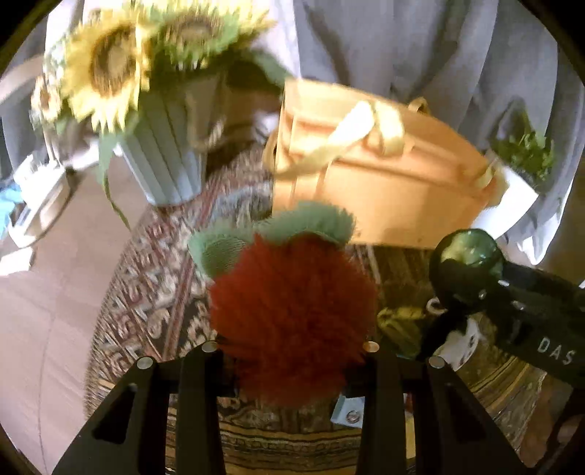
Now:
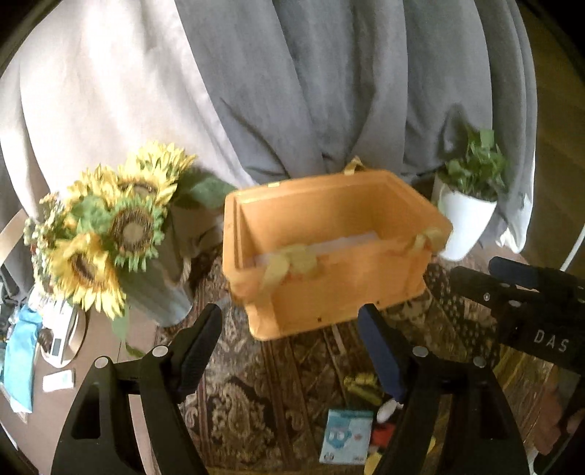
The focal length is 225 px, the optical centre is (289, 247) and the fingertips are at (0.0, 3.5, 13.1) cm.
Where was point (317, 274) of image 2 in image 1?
[392, 155]
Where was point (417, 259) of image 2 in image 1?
[474, 200]
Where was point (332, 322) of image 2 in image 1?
[370, 241]
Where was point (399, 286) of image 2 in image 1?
[446, 227]
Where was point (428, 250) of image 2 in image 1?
[488, 194]
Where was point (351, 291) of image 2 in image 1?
[404, 210]
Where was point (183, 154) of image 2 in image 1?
[266, 15]
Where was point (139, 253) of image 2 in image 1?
[197, 47]
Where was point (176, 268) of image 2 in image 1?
[206, 125]
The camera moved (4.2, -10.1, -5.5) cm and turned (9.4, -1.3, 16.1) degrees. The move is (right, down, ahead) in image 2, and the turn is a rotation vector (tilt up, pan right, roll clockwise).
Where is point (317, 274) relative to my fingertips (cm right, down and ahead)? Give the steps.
Same point in image 1: (392, 155)
Lens distortion: too large to triangulate
Estimated depth ≈ 23.0 cm
Right of the camera = (x − centre x) × depth ÷ focal length = (317 − 289) × 23.0 ÷ 225 = 2.9 cm
Down from the camera = (y − centre y) × depth ÷ focal length = (274 − 247) × 23.0 ÷ 225 = 2.8 cm
Offset = (right, down, depth) − fingertips = (2.9, 2.8, 23.0) − (0.0, 3.5, 13.1) = (2.9, -0.7, 9.9) cm
Between the fingers? no
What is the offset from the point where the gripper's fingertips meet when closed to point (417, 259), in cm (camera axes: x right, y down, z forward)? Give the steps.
Same point in image 1: (474, 200)
Lens distortion: too large to triangulate
Estimated depth ≈ 26.9 cm
Right of the camera ≈ 17.3 cm
Down from the camera ≈ 1.5 cm
Offset = (right, down, depth) − fingertips = (17.3, 1.5, 26.9) − (0.0, 3.5, 13.1) = (17.3, -2.0, 13.8) cm
Between the fingers? no
